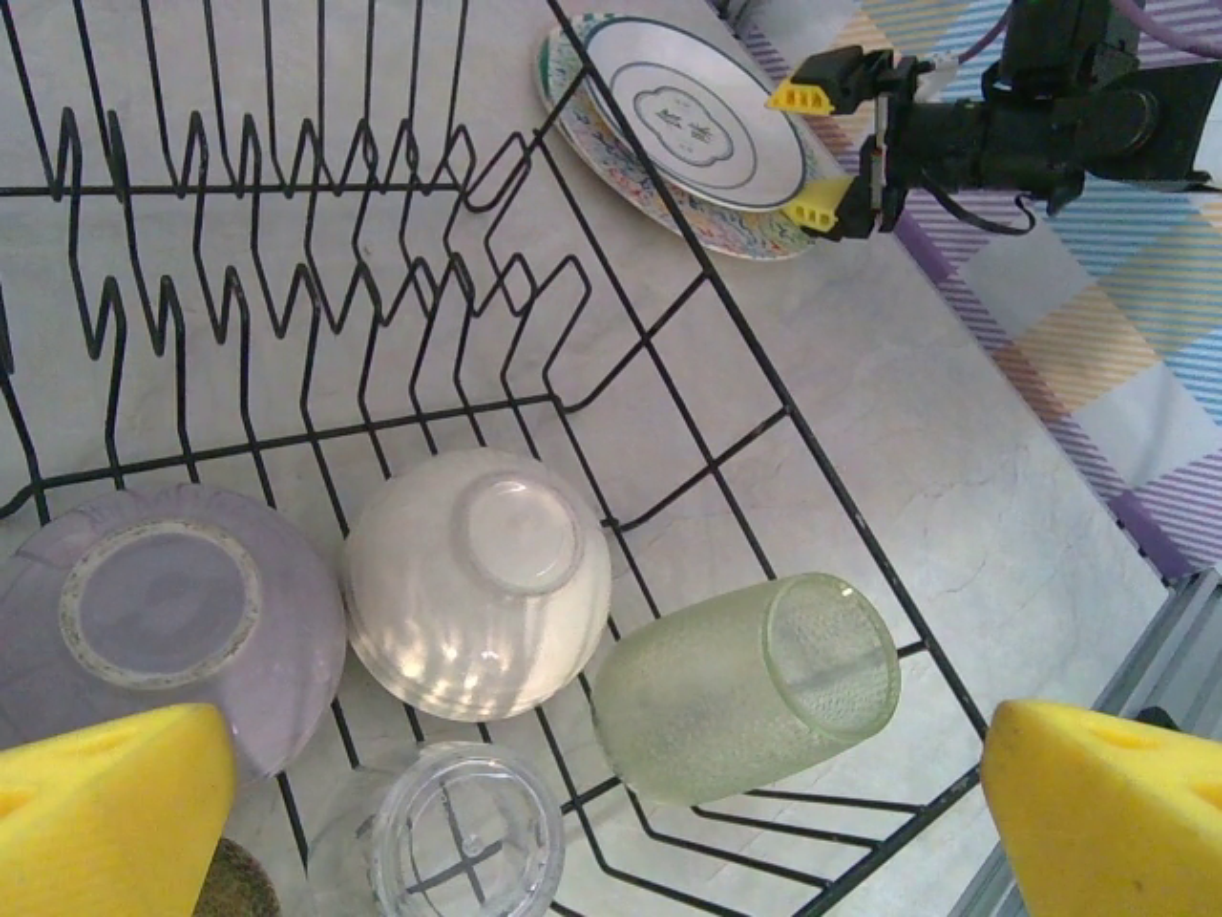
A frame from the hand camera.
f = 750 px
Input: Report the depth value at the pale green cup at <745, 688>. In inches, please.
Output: 9.7 inches
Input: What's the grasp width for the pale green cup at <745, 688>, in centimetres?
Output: 6.5 centimetres
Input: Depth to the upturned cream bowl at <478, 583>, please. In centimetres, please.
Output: 26.4 centimetres
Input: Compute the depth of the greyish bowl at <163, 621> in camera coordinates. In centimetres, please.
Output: 21.2 centimetres
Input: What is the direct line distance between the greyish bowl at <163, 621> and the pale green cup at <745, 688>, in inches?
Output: 7.0 inches
